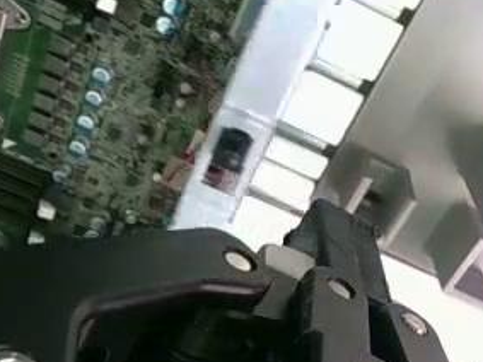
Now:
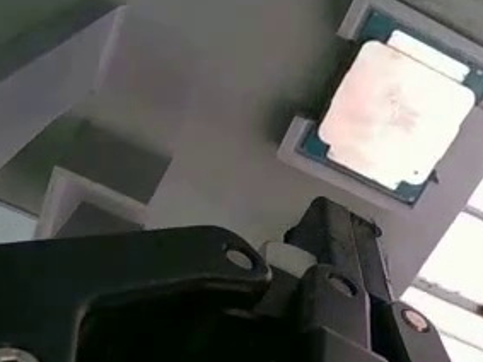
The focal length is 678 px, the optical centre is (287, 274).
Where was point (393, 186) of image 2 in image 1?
out of view
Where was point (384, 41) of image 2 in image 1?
out of view
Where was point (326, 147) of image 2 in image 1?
out of view
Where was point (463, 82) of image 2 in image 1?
out of view
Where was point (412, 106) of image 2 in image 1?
out of view
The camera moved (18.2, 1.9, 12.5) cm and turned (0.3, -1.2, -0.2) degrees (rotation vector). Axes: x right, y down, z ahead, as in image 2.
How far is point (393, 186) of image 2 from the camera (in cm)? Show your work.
In image 1: out of view, so can't triangulate
Depth by eye ≈ 24.4 cm
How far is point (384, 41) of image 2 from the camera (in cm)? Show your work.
In image 1: out of view, so can't triangulate
Depth by eye ≈ 21.9 cm
